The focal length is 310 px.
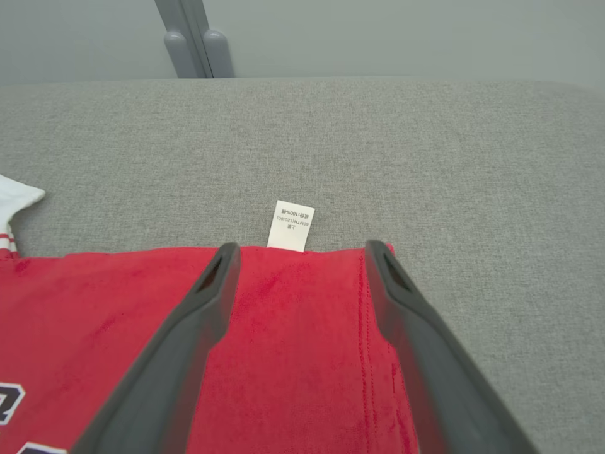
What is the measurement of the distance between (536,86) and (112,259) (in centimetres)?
42.0

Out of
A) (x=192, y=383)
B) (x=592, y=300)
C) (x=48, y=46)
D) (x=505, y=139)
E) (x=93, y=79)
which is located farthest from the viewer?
(x=93, y=79)

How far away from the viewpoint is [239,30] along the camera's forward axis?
1.678 ft

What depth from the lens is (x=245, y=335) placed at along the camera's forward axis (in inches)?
7.42

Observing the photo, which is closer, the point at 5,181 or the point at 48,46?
the point at 5,181

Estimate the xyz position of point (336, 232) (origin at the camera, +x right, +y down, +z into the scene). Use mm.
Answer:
(25, 4, 226)

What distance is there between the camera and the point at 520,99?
305 mm

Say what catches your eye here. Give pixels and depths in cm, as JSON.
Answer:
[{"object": "grey post", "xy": [196, 43], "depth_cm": 53.2}, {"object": "white label", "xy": [291, 226], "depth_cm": 21.3}]

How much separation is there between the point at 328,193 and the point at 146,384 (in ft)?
0.642

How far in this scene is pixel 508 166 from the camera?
262mm

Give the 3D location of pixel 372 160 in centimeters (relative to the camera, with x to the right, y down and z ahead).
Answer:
(5.8, -5.4, 25.7)

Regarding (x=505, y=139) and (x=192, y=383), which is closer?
(x=192, y=383)

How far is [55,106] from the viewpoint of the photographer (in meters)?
0.279

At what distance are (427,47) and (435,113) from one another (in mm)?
334

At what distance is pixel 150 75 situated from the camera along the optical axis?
0.586 meters

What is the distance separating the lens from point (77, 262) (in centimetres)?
20.5

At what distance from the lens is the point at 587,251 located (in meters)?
0.234

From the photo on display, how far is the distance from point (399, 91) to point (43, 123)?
331 millimetres
